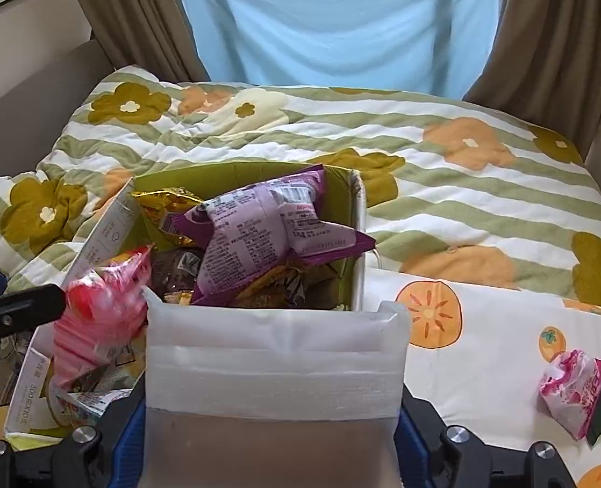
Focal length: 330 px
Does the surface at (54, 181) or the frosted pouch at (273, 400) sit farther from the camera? From the camera's viewpoint, the farther of the surface at (54, 181) and the frosted pouch at (273, 400) is the surface at (54, 181).
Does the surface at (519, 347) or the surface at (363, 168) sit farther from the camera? From the camera's viewpoint, the farther of the surface at (519, 347) and the surface at (363, 168) is the surface at (363, 168).
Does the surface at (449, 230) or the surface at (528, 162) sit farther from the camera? From the camera's viewpoint, the farther of the surface at (449, 230) and the surface at (528, 162) is the surface at (528, 162).
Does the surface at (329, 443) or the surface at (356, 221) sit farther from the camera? From the camera's viewpoint, the farther of the surface at (329, 443) and the surface at (356, 221) is the surface at (356, 221).
